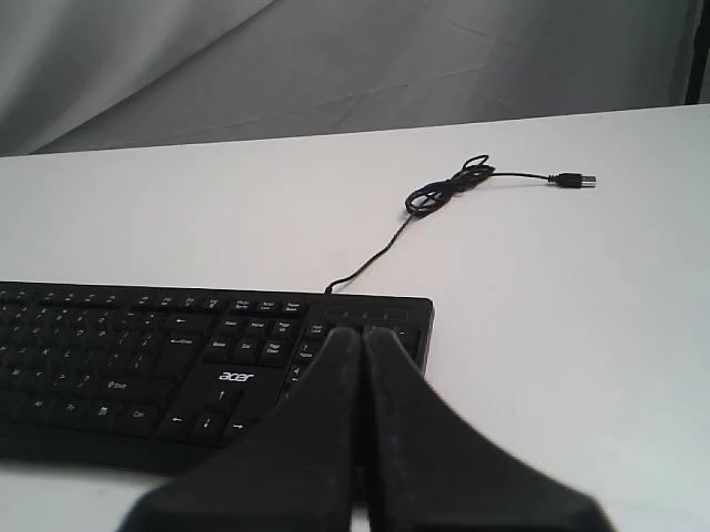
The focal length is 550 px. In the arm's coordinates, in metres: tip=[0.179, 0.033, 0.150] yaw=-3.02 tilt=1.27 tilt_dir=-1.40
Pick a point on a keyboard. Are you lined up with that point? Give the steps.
Keyboard: at (168, 355)
Spot straight below the gripper: below the image
Offset right in the image ≈ -0.149 m
Offset up in the image ≈ 0.172 m
Image right, in the arm's axes = (cos(yaw), sin(yaw)) = (cos(-3.02), sin(-3.02)) = (-0.993, -0.121)
Image up, in the arm's axes = (-sin(yaw), cos(yaw)) = (0.121, -0.993)
Move = offset right × image right + offset up × image up = -0.149 × (-0.993, -0.121) + 0.172 × (0.121, -0.993) = (0.169, -0.153) m
New position = tip + move = (0.179, 0.033) + (0.169, -0.153) = (0.348, -0.120) m
Distance to move = √(0.169² + (-0.153)²) = 0.228 m
Lined up (within 0.02 m)? 0.228 ≥ 0.02, so no
